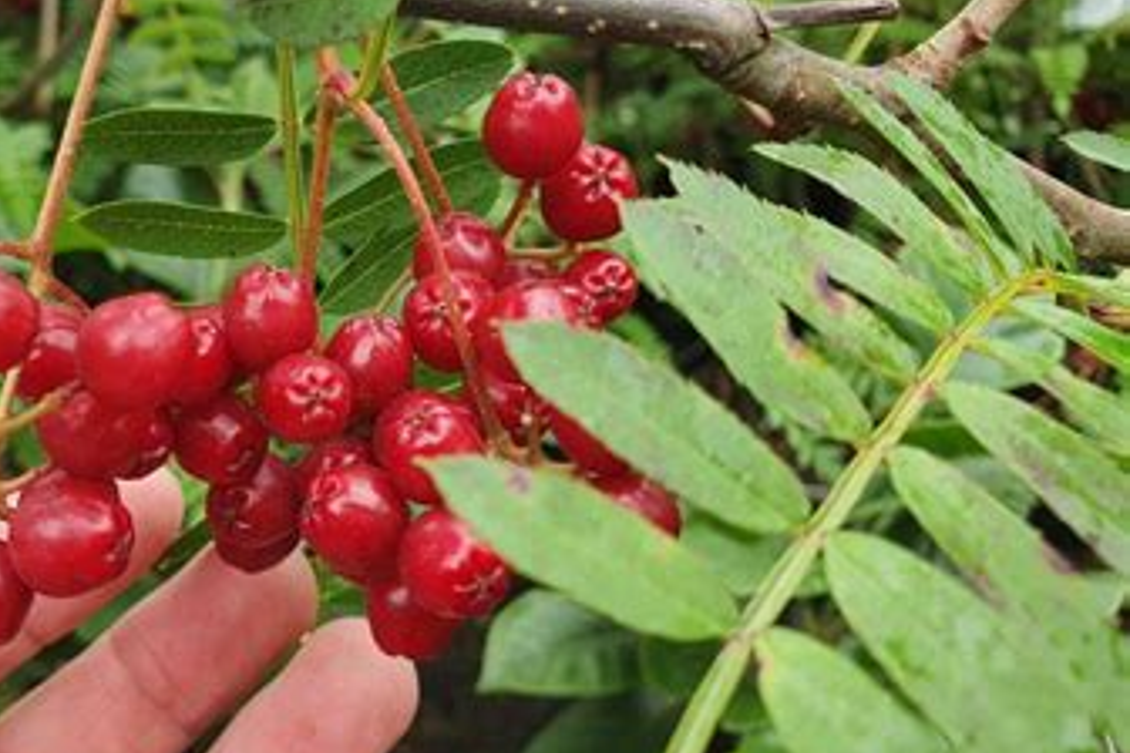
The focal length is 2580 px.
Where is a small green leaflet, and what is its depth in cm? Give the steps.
Location: (586, 549)
Edges: (432, 465), (731, 623)
Span in pixels = sqrt((731 - 432)**2 + (623 - 465)**2) = 338 px
Physical span ~ 3.4 cm
Depth = focal length * physical span / span in pixels = 2580 * 3.4 / 338 = 26.0 cm
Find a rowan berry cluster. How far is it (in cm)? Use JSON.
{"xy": [264, 405], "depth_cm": 31.7}
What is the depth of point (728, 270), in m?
0.287
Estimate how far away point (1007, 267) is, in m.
0.317
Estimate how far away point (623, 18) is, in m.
0.359
